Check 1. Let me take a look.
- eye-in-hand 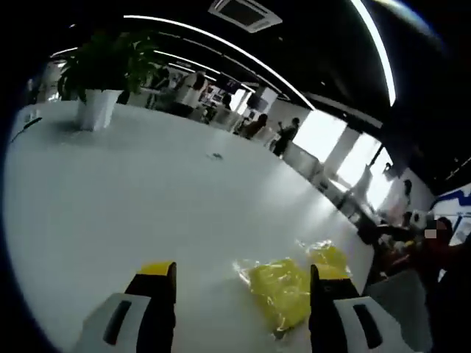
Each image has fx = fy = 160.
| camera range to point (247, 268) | 8in. |
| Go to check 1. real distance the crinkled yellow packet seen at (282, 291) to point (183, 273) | 4in. |
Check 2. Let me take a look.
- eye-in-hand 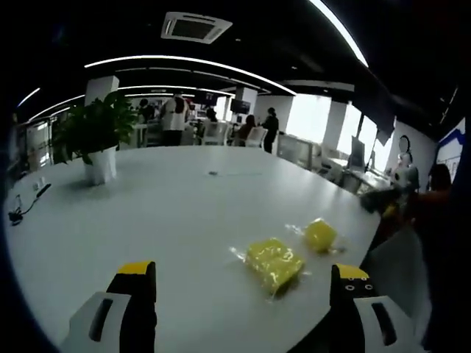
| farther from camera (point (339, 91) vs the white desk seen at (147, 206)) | Point (339, 91). |
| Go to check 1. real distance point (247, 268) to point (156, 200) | 7in. |
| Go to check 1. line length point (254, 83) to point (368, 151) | 223in. |
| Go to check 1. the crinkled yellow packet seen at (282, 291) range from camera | 6in. |
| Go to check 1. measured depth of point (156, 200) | 9in. |
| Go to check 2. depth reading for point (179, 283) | 8in. |
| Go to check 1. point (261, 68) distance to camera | 157in. |
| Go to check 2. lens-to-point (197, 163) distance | 29in. |
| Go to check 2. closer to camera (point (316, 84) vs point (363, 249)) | Point (363, 249). |
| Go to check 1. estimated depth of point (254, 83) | 236in. |
